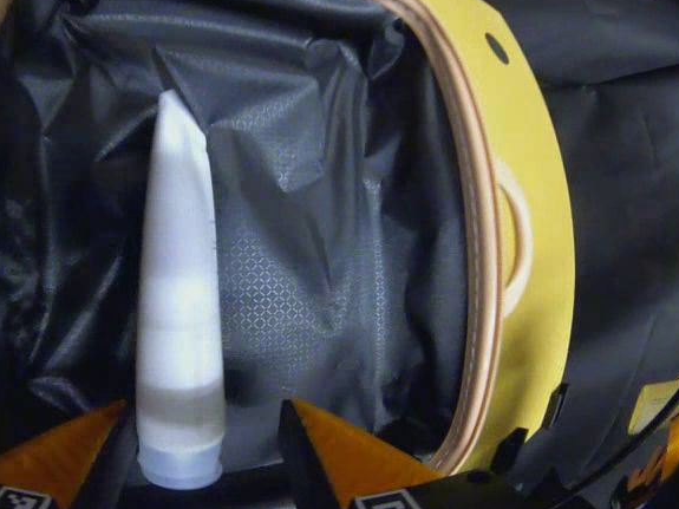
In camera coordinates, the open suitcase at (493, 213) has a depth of 0.18 metres.
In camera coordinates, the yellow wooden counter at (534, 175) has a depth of 0.42 metres.
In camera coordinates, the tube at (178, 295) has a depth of 0.12 metres.
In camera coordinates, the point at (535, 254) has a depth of 0.40 metres.
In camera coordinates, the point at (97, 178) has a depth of 0.13 metres.
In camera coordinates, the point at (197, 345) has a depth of 0.12 metres.
